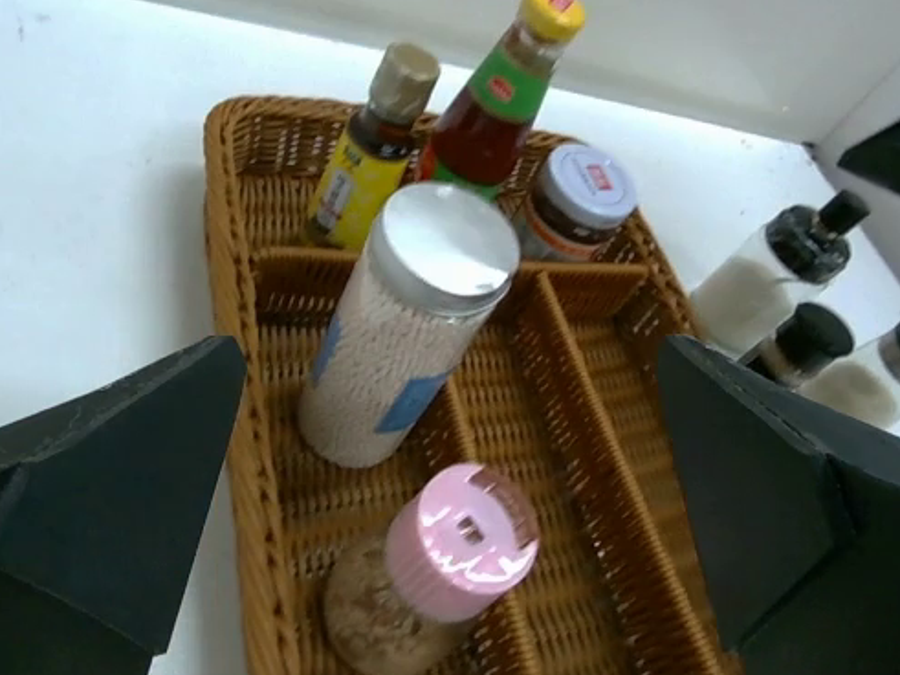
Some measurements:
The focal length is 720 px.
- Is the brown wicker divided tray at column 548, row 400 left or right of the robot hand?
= right
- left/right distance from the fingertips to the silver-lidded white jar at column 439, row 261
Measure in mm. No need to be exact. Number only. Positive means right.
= -6
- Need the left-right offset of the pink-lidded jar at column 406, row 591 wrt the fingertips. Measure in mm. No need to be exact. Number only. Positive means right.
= -18
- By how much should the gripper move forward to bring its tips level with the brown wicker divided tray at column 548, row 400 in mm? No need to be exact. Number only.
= 129
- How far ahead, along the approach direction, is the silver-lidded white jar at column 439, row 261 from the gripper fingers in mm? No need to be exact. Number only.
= 90
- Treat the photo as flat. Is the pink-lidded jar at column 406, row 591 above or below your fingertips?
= below
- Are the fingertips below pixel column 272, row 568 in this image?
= no
